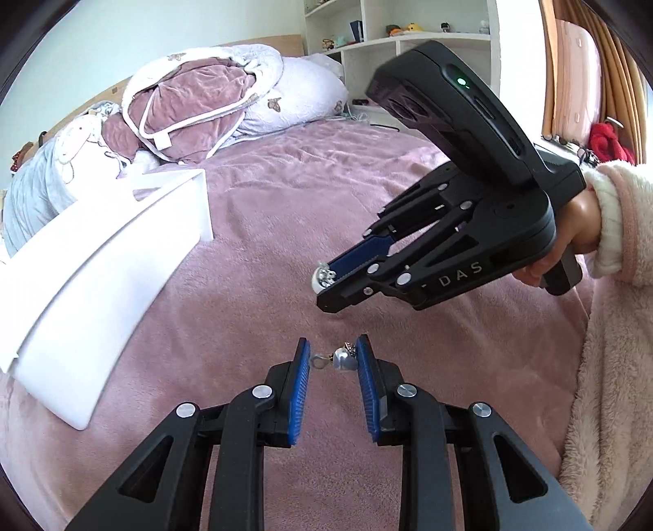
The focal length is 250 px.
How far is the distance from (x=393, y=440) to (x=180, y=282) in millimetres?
253

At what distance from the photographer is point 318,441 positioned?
130 millimetres

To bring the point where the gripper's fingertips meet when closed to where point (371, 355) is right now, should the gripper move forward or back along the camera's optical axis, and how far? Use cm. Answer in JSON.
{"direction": "back", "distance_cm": 2.8}

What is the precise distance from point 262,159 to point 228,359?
56.5 cm

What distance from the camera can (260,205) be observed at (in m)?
0.373

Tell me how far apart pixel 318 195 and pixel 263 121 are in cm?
62.5

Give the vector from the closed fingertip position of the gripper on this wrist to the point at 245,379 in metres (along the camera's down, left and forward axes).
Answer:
(0.034, 0.059, 0.031)

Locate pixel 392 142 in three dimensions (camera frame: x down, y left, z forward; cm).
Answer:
(-36.5, -16.4, 56.7)

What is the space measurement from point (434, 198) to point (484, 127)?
0.082 meters

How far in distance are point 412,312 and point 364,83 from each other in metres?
1.160

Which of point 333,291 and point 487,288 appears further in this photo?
point 487,288

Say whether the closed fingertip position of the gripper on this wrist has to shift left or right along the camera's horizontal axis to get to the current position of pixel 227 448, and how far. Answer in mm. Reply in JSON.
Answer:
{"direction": "left", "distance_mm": 27}

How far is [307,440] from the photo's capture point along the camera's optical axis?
0.428 ft

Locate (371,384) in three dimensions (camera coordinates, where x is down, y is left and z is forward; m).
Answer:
(0.037, -0.015, 0.084)

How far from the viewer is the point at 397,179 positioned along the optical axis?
0.398 metres

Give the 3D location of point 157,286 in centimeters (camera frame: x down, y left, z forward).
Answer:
(0.4, 18.1, 21.9)

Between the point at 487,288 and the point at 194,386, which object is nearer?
the point at 194,386

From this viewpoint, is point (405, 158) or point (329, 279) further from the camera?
point (405, 158)

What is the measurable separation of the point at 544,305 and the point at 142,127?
100.5cm

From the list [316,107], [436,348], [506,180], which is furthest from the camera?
[316,107]

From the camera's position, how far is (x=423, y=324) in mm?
189

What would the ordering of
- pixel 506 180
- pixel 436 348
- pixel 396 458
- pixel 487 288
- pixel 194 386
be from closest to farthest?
pixel 506 180 → pixel 396 458 → pixel 194 386 → pixel 436 348 → pixel 487 288

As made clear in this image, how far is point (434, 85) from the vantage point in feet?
0.212

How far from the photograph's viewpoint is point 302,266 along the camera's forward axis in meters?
0.251

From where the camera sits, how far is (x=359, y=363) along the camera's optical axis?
109 mm

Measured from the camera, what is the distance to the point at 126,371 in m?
0.148

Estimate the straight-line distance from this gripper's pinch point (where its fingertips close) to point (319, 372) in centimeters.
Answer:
4.8
